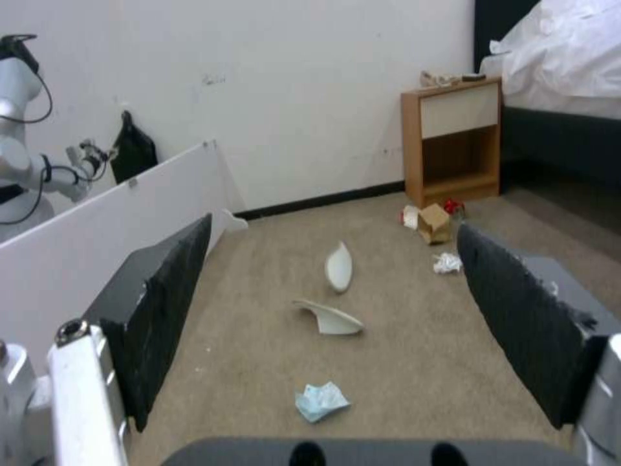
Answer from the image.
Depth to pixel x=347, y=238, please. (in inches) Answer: Roughly 59 inches.
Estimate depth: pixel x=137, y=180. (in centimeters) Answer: Roughly 108 centimeters.
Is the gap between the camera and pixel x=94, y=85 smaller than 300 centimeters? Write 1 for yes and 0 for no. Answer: 1
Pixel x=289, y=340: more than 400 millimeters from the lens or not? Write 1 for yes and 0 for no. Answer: 1
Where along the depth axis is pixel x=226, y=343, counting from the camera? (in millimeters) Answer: Roughly 1026 millimeters.
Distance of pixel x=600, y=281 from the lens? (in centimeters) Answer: Roughly 95 centimeters.
